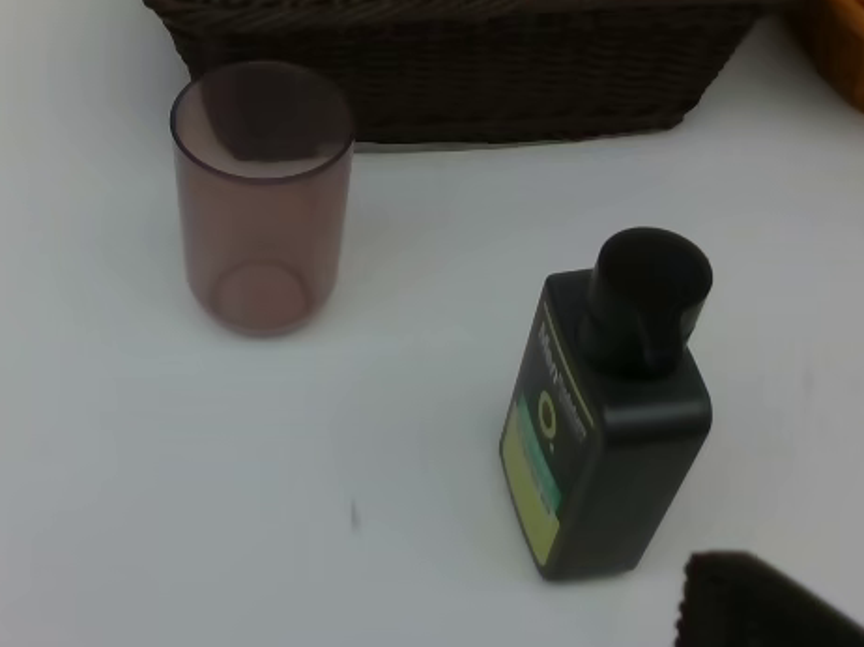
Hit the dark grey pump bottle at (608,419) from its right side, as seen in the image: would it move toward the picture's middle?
yes
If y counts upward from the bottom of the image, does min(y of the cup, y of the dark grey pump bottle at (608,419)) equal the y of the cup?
no
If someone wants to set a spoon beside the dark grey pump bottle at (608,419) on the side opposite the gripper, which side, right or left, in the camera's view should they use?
right
